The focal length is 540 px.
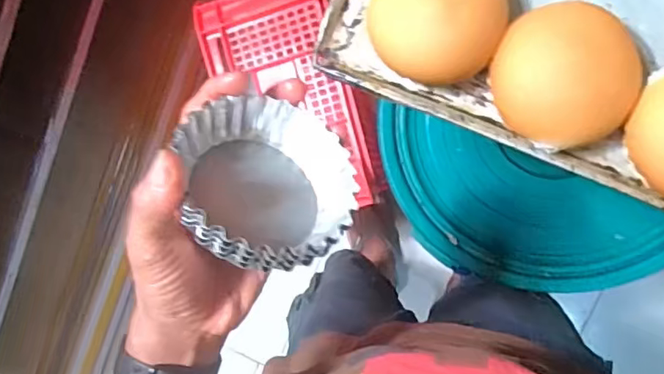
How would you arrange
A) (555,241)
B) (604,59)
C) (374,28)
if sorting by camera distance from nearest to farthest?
1. (604,59)
2. (374,28)
3. (555,241)

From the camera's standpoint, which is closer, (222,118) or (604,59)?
(222,118)

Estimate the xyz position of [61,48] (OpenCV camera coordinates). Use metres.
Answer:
(-0.469, -0.240, 0.912)

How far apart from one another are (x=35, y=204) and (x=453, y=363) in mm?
889

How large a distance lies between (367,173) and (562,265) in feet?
0.910

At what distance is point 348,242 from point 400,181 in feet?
1.637

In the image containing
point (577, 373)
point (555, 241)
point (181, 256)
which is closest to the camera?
point (181, 256)

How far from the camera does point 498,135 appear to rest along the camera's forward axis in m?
0.406

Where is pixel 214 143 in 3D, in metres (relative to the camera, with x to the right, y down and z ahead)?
(-0.068, -0.025, 0.308)

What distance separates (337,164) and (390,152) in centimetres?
42.1

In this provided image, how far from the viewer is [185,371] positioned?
310 mm

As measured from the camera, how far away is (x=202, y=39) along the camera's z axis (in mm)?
777

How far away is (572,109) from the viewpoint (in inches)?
14.07

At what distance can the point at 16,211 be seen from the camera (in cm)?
94.1

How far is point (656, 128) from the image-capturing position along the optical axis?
0.359 m

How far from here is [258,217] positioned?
293 mm

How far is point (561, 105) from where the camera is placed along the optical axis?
357mm

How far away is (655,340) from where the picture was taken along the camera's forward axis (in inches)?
47.63

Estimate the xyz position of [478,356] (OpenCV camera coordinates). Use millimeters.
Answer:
(105, 122, 388)

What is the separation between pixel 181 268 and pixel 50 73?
786 millimetres

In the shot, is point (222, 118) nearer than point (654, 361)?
Yes

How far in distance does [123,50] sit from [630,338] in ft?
4.192
